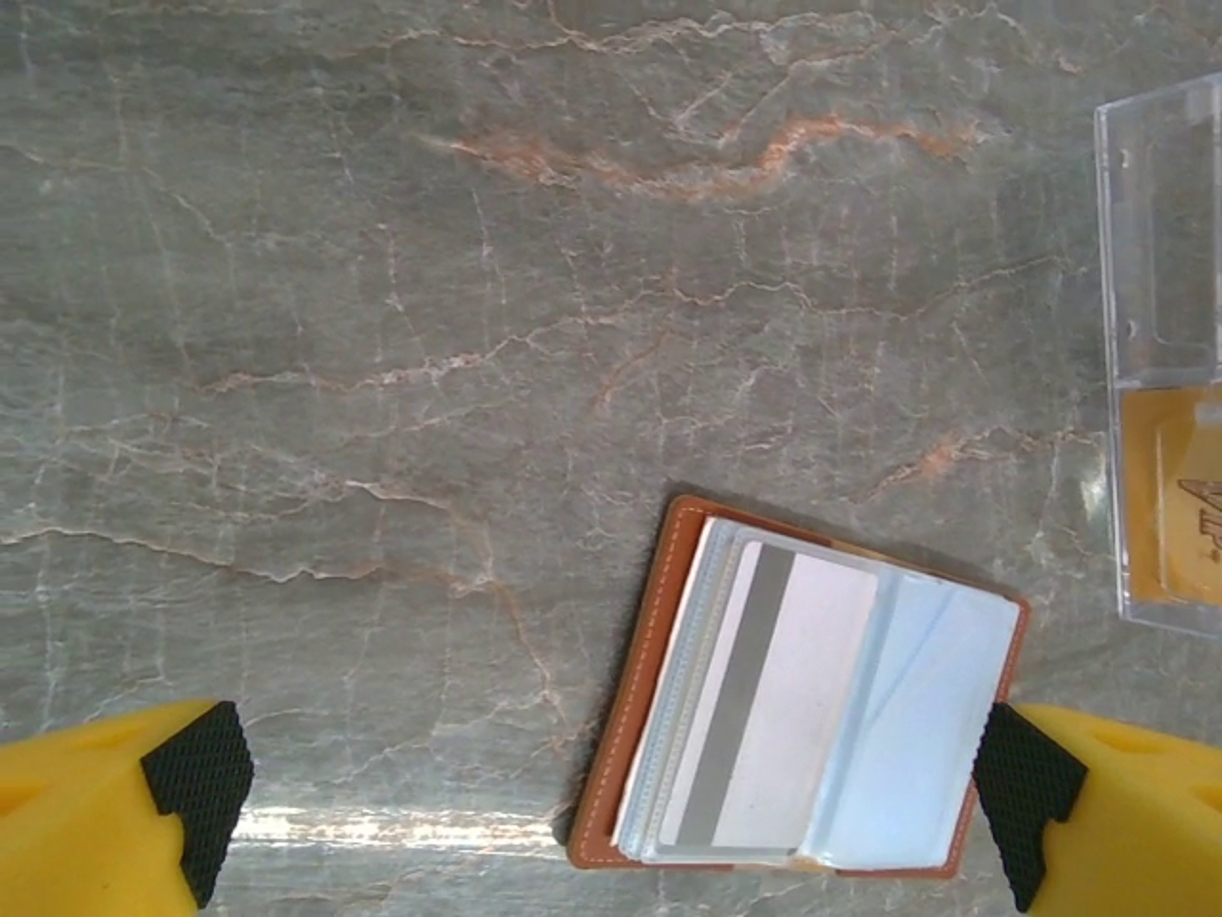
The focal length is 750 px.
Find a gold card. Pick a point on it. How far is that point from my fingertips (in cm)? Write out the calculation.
Where the fingertips would meet: at (611, 738), depth ≈ 9.4 cm
Gold card: at (1169, 425), depth ≈ 27.5 cm
Forward = object depth - fingertip depth = 27.5 - 9.4 = 18.1 cm
Right of the fingertips ≈ 20.9 cm
Down from the fingertips ≈ -4.8 cm
Distance = √(forward² + right² + down²) = √(18.1² + 20.9² + (-4.8)²) = 28.1 cm
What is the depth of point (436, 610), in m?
0.181
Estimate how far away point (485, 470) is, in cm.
18.2
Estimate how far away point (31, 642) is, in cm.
14.6
